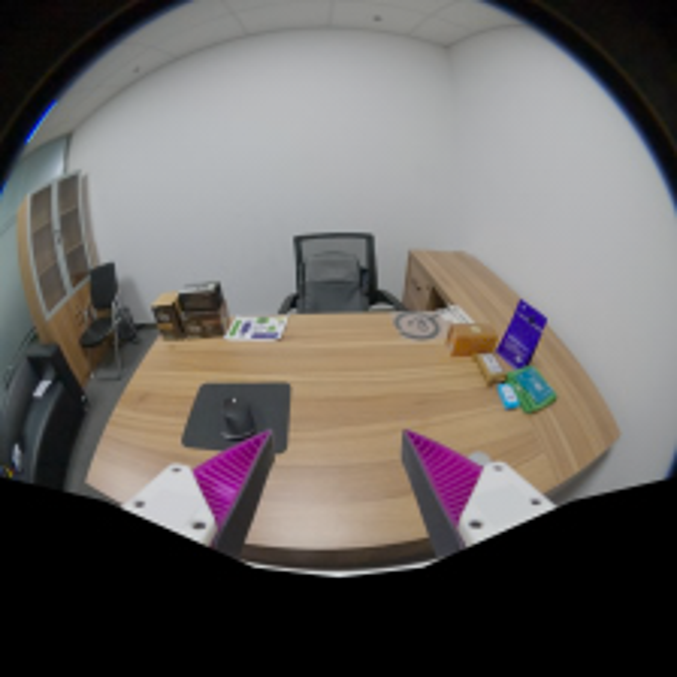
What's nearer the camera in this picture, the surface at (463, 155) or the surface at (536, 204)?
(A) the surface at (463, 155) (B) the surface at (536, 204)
(B) the surface at (536, 204)
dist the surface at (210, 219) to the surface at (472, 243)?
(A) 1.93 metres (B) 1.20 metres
(A) 1.93 metres
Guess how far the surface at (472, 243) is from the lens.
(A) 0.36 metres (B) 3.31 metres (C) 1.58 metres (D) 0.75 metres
(C) 1.58 metres
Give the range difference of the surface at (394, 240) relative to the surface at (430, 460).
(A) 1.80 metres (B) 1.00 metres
(A) 1.80 metres
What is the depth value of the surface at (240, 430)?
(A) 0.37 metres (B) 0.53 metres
(B) 0.53 metres
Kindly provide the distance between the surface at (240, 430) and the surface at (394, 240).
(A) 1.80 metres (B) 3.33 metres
(A) 1.80 metres
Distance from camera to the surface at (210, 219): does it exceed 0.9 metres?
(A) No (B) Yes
(B) Yes
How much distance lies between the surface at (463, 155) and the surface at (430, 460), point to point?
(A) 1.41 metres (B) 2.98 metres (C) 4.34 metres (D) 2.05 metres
(D) 2.05 metres
